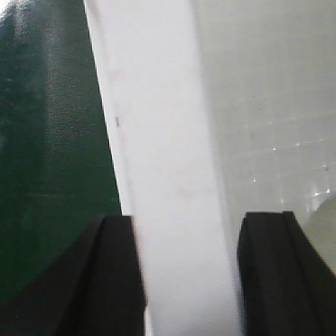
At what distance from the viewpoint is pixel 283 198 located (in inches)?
12.14

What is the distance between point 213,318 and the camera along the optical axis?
95mm

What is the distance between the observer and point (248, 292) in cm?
9.3

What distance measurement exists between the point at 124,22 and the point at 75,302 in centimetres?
6.0

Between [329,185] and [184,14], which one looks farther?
[329,185]

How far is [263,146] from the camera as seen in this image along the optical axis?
0.307 metres

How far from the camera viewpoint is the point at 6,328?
0.233ft

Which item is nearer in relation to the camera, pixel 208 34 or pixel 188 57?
pixel 188 57

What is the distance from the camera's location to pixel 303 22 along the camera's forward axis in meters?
0.302

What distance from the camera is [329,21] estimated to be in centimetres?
30.4

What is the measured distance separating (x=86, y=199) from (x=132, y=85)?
0.247 m

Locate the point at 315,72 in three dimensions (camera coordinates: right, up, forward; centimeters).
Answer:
(10.4, 6.7, 30.5)

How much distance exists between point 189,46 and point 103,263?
0.167 feet

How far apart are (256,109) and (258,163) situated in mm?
37

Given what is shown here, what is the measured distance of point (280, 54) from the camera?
30.3cm

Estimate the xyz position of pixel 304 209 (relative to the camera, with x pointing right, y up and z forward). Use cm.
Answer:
(9.5, -2.9, 30.9)

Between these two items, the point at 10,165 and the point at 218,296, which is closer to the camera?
the point at 218,296

